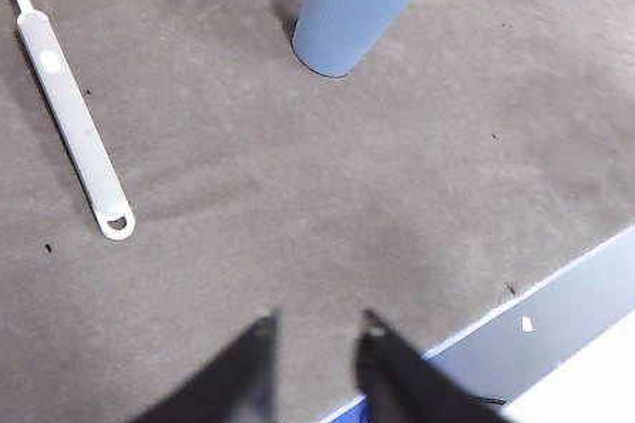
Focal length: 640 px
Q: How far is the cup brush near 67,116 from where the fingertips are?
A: About 310 mm.
